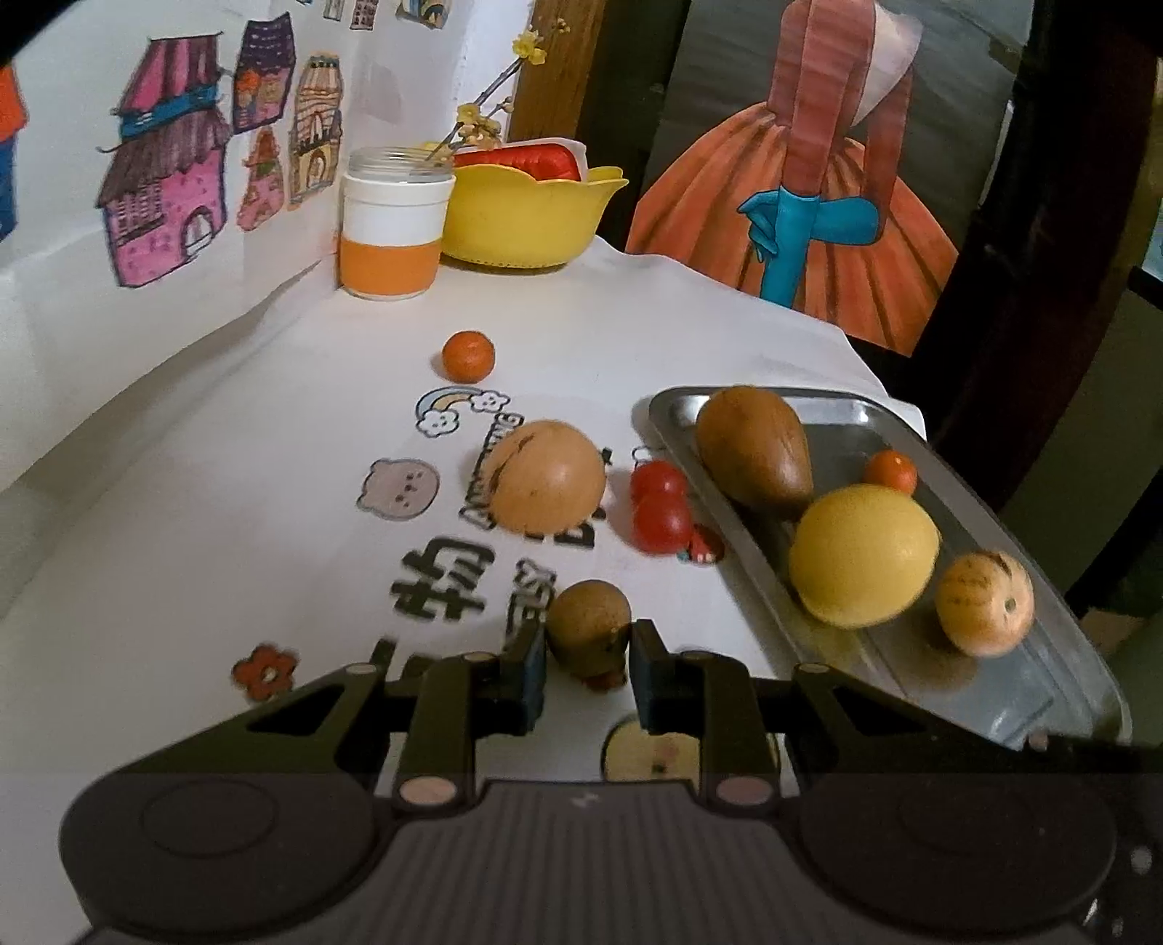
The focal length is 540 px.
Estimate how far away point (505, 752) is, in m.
0.143
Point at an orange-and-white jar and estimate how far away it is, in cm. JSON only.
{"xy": [397, 225], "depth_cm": 32.3}
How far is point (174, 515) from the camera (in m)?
0.171
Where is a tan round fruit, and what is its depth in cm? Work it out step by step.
Position in the image: (546, 476)
Endpoints: (488, 513), (595, 447)
Span in pixels = √((595 - 488)² + (513 - 447)²) = 126 px
Real span ≈ 4.9 cm
Distance from the camera = focal length × real span / span in pixels = 540 × 4.9 / 126 = 21.0 cm
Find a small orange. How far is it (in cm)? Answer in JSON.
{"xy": [469, 356], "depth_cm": 28.0}
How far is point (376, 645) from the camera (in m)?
0.159
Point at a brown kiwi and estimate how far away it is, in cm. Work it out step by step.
Position in the image: (587, 618)
Endpoints: (580, 680), (593, 580)
Span in pixels = √((593 - 580)² + (680 - 580)²) = 101 px
Real span ≈ 3.0 cm
Distance from the camera = focal length × real span / span in pixels = 540 × 3.0 / 101 = 16.0 cm
